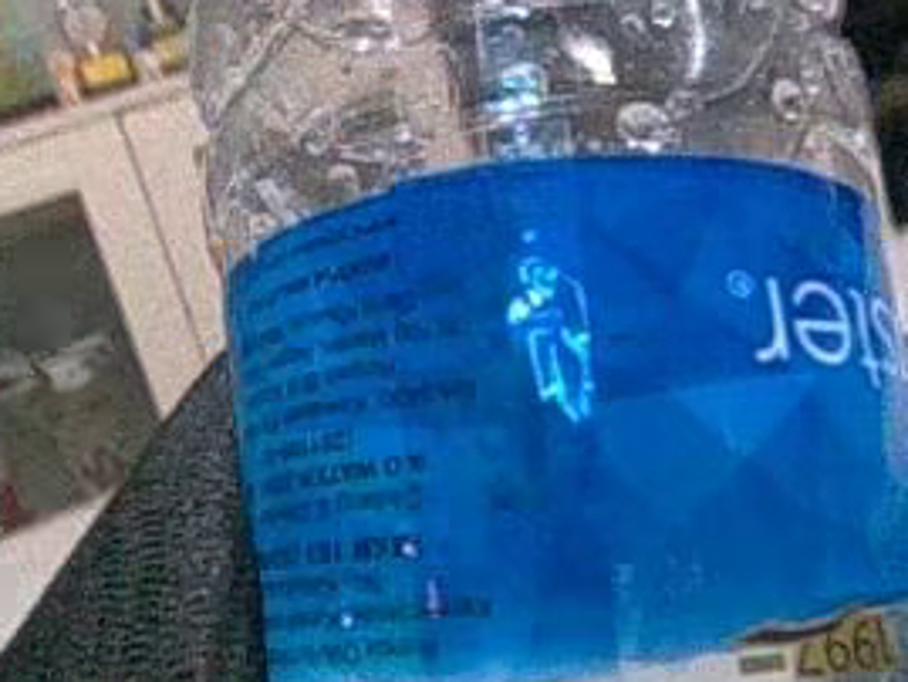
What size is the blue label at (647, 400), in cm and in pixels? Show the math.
True size: about 3.7 cm
Endpoints: (248, 477), (904, 352)
Apparent size = sqrt((904 - 248)^2 + (477 - 352)^2) = 668 px
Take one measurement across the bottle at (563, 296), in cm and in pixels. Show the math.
True size: about 3.8 cm
Endpoints: (231, 327), (883, 267)
Apparent size = sqrt((883 - 231)^2 + (327 - 267)^2) = 655 px
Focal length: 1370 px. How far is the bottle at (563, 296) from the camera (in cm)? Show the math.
Depth = focal length * true size / apparent size = 1370 * 3.8 / 655 = 7.9 cm
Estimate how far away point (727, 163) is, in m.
0.07
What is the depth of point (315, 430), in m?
0.07
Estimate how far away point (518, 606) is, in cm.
6.7
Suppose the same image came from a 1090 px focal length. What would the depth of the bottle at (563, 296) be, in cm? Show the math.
Depth = focal length * true size / apparent size = 1090 * 3.8 / 655 = 6.3 cm
